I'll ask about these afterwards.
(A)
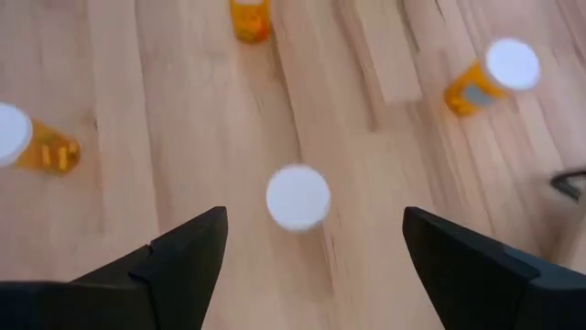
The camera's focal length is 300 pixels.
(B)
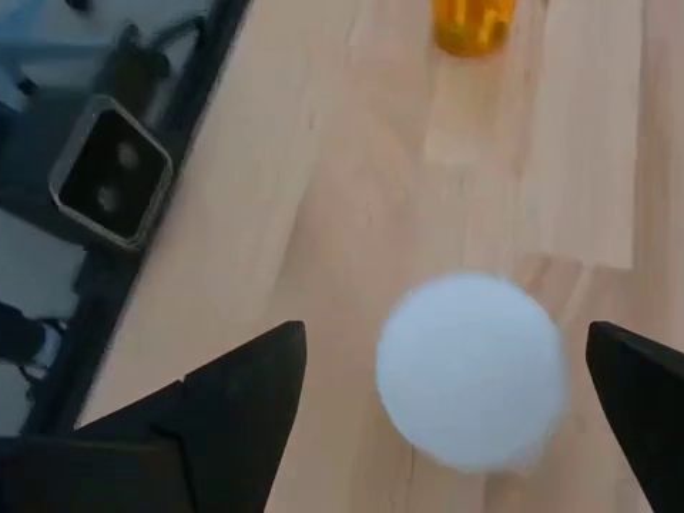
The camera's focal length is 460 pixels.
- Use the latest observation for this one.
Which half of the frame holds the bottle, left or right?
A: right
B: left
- A
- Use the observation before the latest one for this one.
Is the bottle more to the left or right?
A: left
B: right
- B
